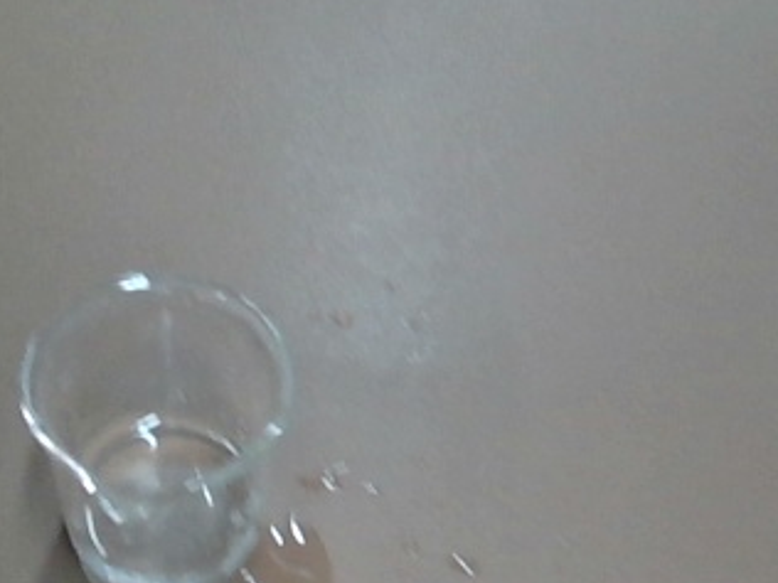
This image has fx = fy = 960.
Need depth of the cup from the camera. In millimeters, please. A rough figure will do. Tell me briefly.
Estimated at 249 millimeters.
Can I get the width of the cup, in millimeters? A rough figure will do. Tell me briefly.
About 64 millimeters across.
